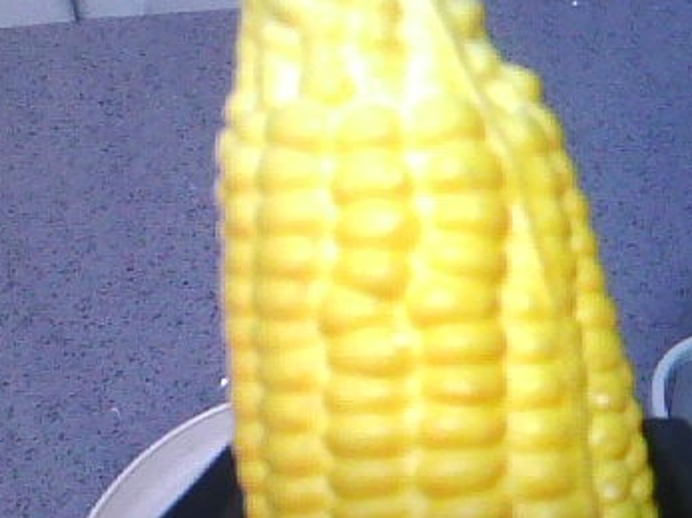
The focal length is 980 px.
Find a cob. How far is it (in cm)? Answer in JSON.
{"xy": [443, 465], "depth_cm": 8.2}
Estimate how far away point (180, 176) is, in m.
0.576
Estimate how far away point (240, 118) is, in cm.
9.1
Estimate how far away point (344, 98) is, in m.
0.085
